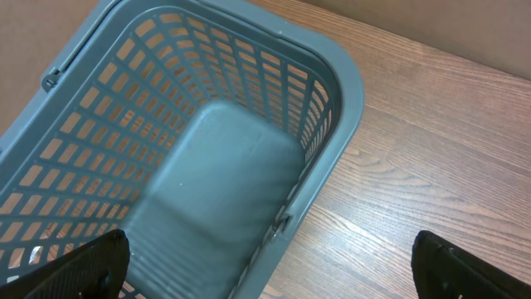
- Distance from the end of the fingers to the basket located at 161,58, please.
- 33.7 cm
